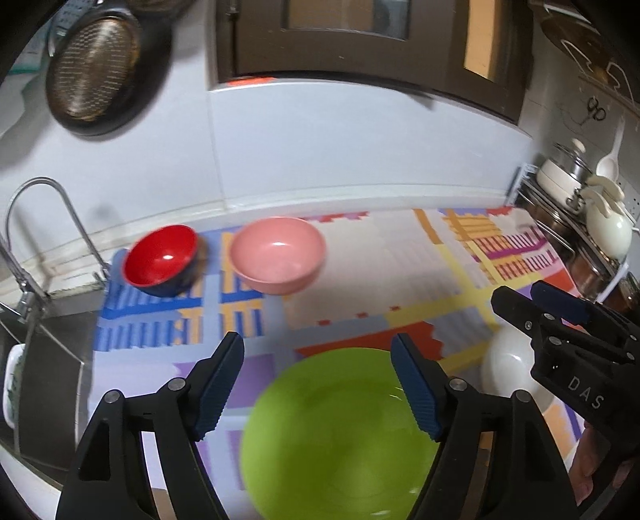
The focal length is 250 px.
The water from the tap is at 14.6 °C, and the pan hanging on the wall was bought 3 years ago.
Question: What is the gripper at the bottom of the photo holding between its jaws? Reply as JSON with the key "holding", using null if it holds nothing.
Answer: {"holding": null}

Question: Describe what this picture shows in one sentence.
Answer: A kitchen counter covered by a colourful patterned mat holds several bowls and a green plate, with a sink on the left, a rack of cookware on the right and black gripper jaws in the foreground.

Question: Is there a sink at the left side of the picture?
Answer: Yes, there is.

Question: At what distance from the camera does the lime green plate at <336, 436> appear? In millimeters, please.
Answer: around 196 mm

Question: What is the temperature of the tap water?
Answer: The tap water is at 14.6 °C.

